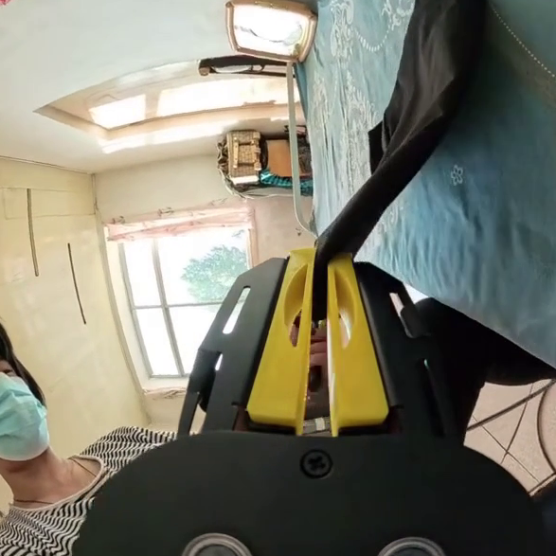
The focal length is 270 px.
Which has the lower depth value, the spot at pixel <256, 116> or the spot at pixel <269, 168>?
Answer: The spot at pixel <256, 116>, I think.
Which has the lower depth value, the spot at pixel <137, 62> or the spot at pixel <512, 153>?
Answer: The spot at pixel <512, 153>, I think.
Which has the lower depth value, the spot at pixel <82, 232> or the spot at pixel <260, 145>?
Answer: The spot at pixel <260, 145>, I think.
